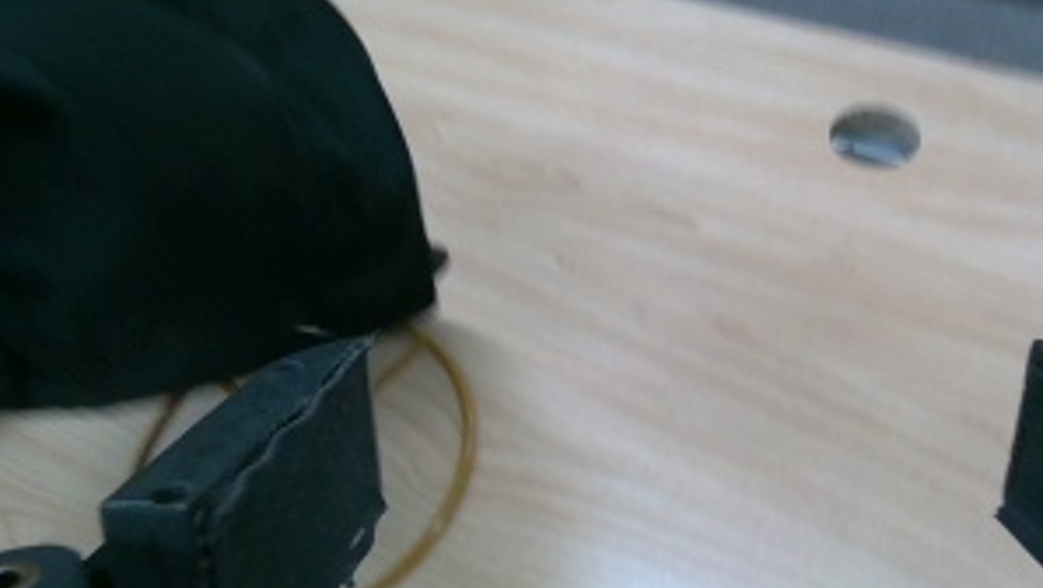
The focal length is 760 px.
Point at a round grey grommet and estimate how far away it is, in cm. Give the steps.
Pixel: (876, 134)
Edges: (831, 136), (918, 136)
Apparent size = 918 - 831 = 87 px
True size ≈ 5.0 cm
Depth = focal length · true size / apparent size = 760 · 5.0 / 87 = 43.7 cm
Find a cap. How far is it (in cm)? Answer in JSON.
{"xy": [110, 131], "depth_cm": 13.5}
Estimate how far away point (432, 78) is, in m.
0.51
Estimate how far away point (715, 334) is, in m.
0.37
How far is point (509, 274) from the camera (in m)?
0.40
